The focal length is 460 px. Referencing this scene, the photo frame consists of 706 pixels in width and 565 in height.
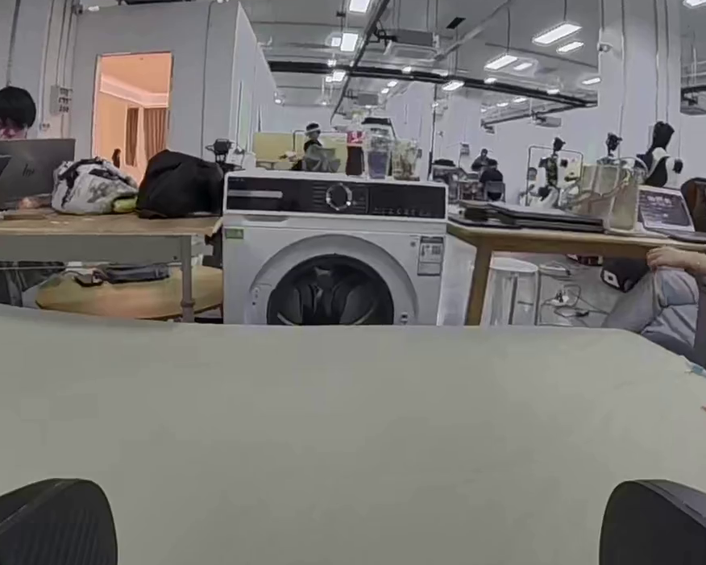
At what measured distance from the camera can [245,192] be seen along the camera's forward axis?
1.11 meters

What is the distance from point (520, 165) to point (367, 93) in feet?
9.60

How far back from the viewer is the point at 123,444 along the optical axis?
0.45m

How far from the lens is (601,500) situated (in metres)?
0.39

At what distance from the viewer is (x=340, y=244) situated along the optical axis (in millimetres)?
1165

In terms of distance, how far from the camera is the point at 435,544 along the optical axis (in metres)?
0.34

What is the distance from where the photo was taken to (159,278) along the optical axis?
1.68 meters

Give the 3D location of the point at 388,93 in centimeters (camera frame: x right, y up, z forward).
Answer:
(63.1, 331.5, 761.4)

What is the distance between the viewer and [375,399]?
608 millimetres

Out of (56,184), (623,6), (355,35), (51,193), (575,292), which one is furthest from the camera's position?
(355,35)

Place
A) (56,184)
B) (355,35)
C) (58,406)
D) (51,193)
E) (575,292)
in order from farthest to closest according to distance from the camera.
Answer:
(355,35) > (575,292) > (51,193) > (56,184) > (58,406)

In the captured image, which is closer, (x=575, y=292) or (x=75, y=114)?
(x=575, y=292)

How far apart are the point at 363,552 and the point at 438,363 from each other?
43.4 cm

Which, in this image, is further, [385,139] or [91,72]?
[91,72]

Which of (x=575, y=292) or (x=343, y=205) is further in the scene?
(x=575, y=292)

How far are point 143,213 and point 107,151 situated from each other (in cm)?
558.4

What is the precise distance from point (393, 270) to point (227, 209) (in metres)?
0.46

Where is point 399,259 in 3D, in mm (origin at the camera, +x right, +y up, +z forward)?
(121, 59, 1193)

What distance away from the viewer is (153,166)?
1100mm

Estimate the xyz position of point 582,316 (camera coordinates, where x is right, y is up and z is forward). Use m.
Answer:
(1.575, -0.242, 2.903)

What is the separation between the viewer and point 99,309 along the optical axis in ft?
4.24

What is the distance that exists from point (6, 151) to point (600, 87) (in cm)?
684.1

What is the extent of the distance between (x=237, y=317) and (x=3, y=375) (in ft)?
2.23
